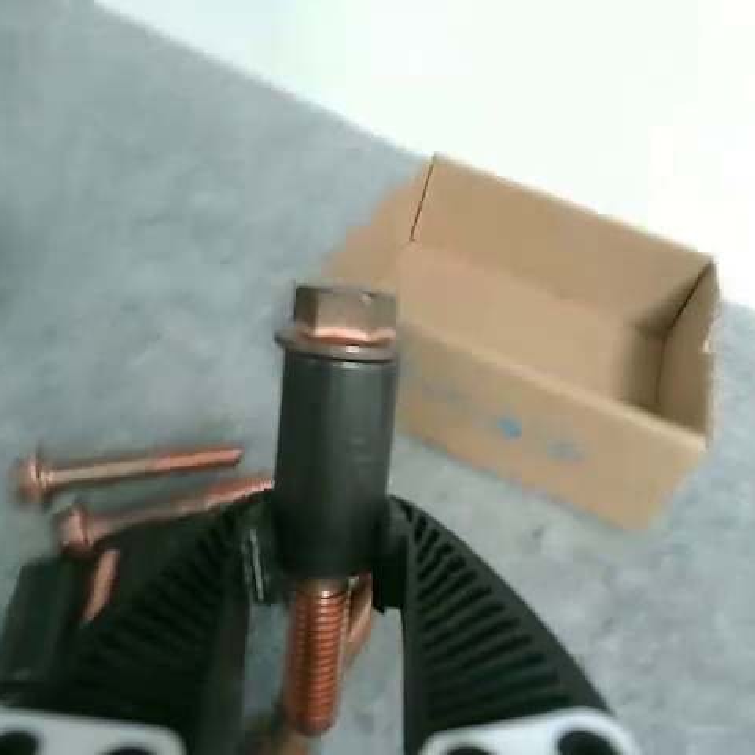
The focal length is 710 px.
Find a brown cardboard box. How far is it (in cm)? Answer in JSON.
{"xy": [535, 425], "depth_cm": 24.9}
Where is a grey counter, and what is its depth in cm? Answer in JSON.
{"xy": [32, 236], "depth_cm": 33.1}
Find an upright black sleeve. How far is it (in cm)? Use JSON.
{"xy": [335, 456], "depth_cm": 10.5}
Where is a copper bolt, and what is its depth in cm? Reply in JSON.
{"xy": [343, 315], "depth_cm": 10.2}
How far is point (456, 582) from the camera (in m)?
0.101
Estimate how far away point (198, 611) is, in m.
0.094
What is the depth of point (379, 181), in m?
0.444
